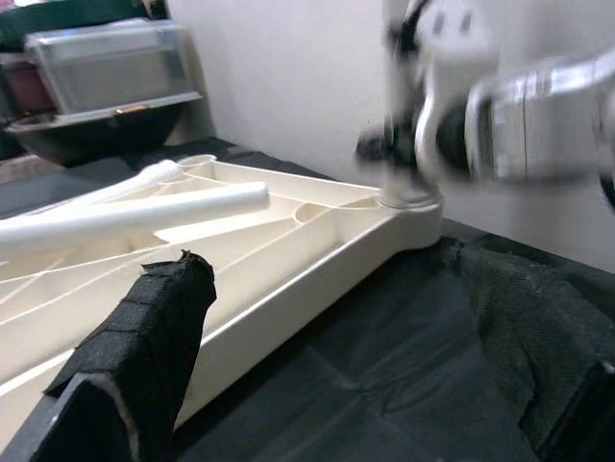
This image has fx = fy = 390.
Pixel column 160, row 313 — depth, in millimetres? Leave out the unit. Answer: 72
depth from camera for pixel column 275, row 266
Answer in millimetres. Leave out the unit. Answer: 289
Estimate the true distance between pixel column 160, row 313 and pixel column 208, row 175. Answer in millimetres. Leave out the unit. Answer: 461
Distance of pixel column 298, row 244 from the lens, in millimetres? Leave out the unit. Answer: 302
